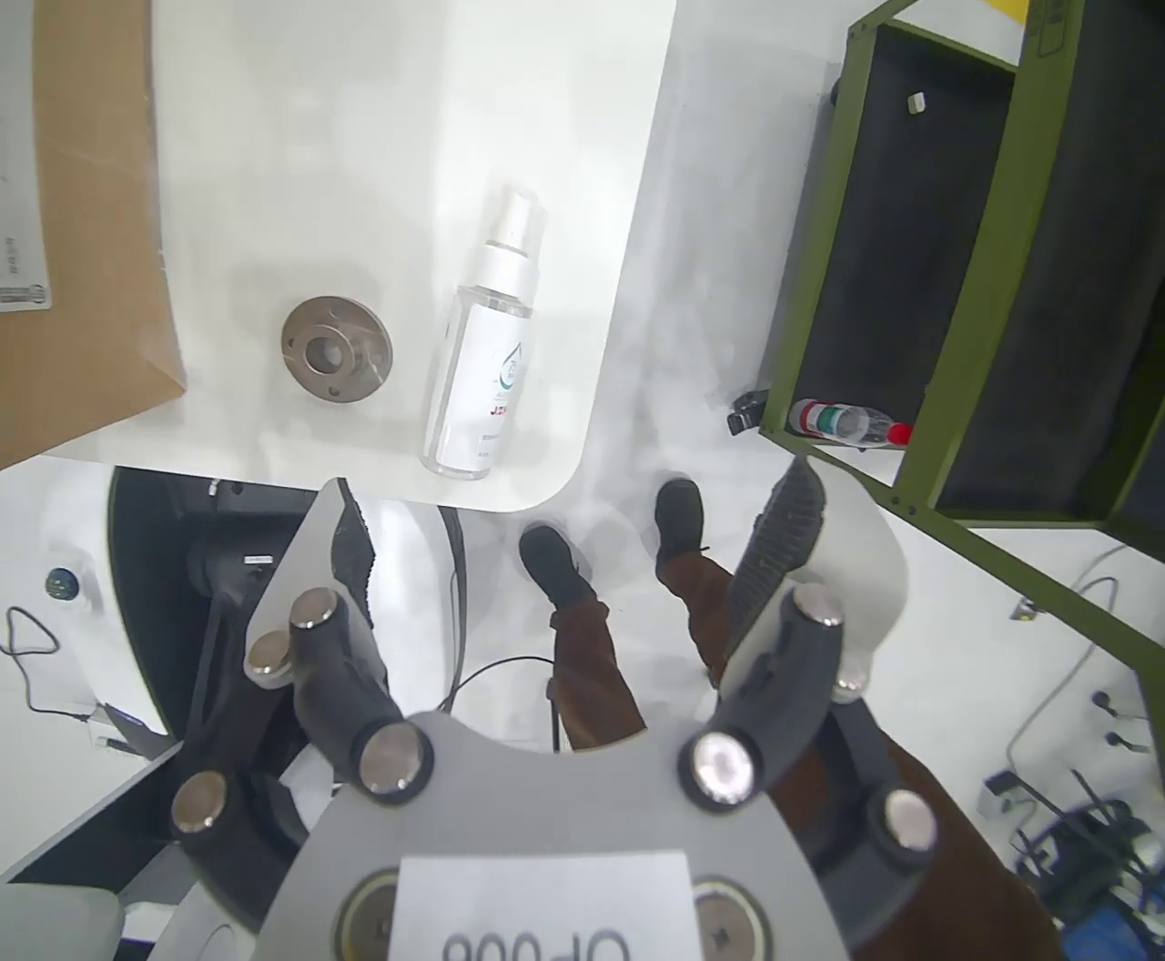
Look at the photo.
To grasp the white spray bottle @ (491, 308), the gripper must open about 3.7cm.
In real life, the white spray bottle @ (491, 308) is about 15.1cm long.
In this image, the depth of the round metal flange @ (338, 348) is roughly 22.3cm.
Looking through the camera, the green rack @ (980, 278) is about 42.4cm away.
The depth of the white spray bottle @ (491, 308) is 20.8cm.
